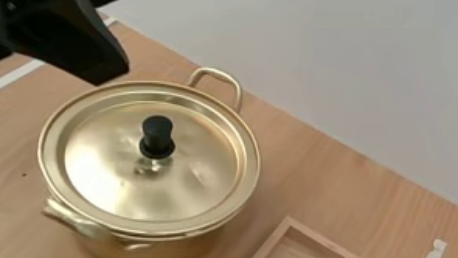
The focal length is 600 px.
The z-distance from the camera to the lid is 46.4 cm.
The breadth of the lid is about 16.4 cm.
